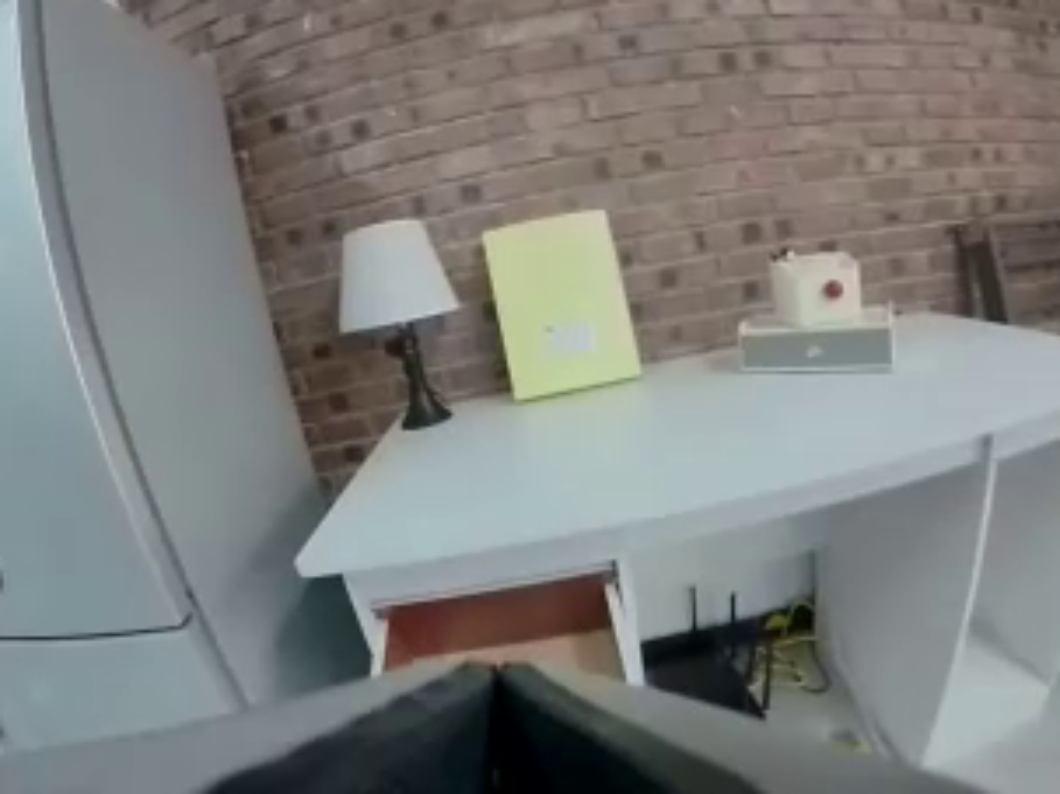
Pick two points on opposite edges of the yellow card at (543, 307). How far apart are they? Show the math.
True span ≈ 24.1 cm
Opposite edges: (498, 318), (625, 290)
Span in pixels = √((625 - 498)² + (318 - 290)²) = 130 px
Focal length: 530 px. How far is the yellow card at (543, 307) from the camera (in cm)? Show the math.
Distance from the camera = focal length × true span / span in pixels = 530 × 24.1 / 130 = 98.3 cm
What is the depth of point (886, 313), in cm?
72.0
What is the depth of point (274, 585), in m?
0.793
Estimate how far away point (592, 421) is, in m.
0.805
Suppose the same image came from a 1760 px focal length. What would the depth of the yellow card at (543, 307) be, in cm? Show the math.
Distance from the camera = focal length × true span / span in pixels = 1760 × 24.1 / 130 = 326.3 cm
